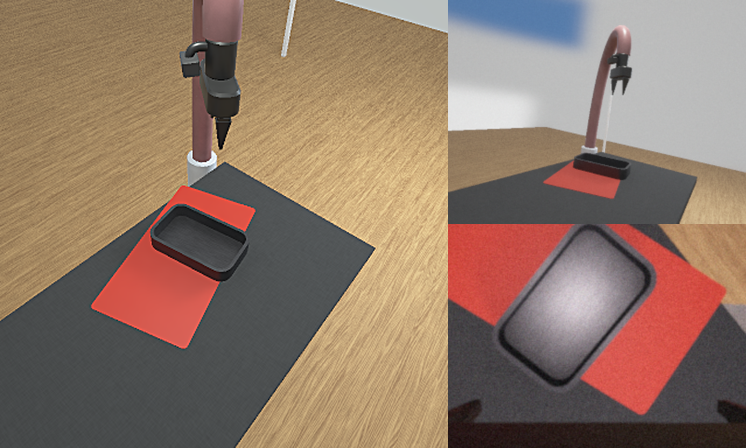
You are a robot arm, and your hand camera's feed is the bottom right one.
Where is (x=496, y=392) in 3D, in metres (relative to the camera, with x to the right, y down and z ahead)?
(-0.154, 0.087, 0.439)

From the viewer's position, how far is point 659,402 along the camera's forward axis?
0.458 meters

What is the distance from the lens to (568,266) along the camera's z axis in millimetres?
418

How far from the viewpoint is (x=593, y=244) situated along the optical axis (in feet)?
1.365

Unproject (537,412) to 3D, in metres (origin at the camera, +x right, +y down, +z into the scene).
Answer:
(-0.092, 0.118, 0.448)

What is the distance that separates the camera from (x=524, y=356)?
428 mm

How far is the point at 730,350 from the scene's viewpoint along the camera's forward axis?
455 millimetres

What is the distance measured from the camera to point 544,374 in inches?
16.72

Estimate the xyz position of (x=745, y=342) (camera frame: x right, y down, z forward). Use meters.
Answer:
(0.220, 0.010, 0.455)

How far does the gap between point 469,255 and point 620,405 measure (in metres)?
0.316

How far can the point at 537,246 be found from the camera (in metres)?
0.414

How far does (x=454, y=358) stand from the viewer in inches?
16.84

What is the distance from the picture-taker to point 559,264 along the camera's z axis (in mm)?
416
